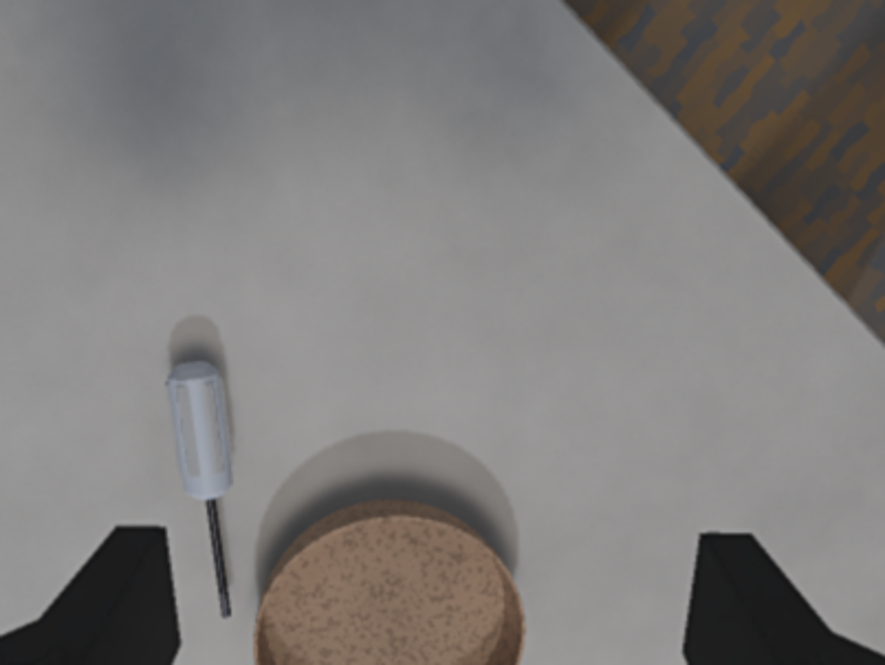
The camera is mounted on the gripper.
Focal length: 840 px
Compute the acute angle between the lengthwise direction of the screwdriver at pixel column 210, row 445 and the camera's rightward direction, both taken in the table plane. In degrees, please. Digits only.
87

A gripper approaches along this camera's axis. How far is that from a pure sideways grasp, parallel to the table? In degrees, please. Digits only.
75

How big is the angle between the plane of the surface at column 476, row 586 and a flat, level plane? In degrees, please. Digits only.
0

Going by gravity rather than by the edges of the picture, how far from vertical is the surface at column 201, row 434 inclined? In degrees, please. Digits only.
82

